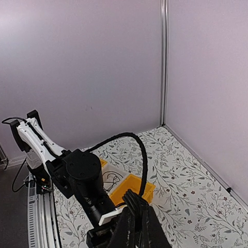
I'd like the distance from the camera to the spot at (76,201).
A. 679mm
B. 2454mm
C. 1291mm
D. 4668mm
A.

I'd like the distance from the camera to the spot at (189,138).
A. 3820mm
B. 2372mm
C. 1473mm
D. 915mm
D.

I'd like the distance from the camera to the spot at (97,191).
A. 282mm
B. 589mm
A.

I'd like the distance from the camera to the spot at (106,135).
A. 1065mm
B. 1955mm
A.

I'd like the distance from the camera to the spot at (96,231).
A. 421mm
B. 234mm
B.

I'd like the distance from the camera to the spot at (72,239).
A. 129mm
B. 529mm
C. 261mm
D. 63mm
B.

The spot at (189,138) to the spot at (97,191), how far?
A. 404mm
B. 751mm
B.

